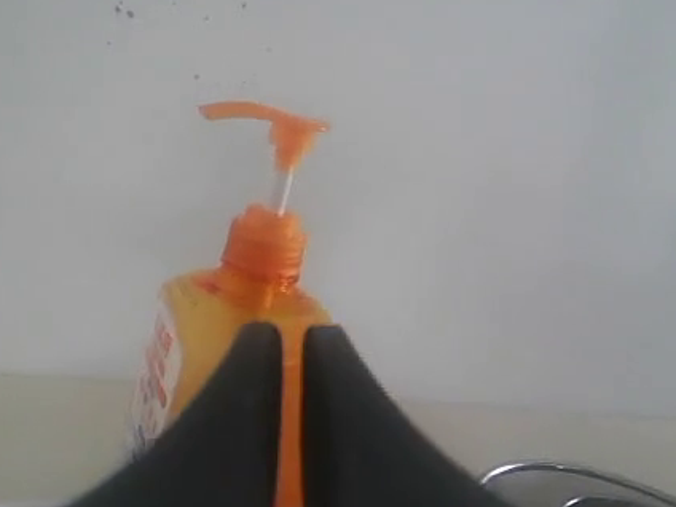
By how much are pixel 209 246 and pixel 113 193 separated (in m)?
0.095

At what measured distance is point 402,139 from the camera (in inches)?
27.83

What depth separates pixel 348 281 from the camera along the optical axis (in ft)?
2.435

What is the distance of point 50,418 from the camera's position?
626mm

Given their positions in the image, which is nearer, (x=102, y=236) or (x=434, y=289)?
(x=102, y=236)

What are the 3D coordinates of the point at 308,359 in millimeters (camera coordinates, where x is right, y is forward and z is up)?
(-4, 106, -14)

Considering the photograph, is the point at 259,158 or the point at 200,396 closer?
the point at 200,396

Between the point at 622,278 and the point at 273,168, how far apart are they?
0.404 metres

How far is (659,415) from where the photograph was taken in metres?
0.935

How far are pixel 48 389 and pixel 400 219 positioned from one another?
34.4cm

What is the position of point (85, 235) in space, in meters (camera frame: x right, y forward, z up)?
(-0.211, 0.650, 0.015)

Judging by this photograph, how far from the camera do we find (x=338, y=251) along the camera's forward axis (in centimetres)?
72.8

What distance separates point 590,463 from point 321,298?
0.986ft

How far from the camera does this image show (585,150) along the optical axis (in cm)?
77.2

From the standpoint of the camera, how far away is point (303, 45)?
2.132 feet

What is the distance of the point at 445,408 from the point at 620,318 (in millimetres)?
216

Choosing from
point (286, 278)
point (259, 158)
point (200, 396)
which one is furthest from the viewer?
point (259, 158)

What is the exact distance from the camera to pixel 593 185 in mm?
790

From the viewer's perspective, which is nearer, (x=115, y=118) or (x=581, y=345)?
(x=115, y=118)

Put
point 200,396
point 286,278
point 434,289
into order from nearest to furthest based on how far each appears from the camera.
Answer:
point 200,396 < point 286,278 < point 434,289

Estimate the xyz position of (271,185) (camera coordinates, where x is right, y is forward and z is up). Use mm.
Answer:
(-58, 682, 59)

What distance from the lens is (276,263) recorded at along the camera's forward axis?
1.140 feet

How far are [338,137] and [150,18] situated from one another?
189 millimetres
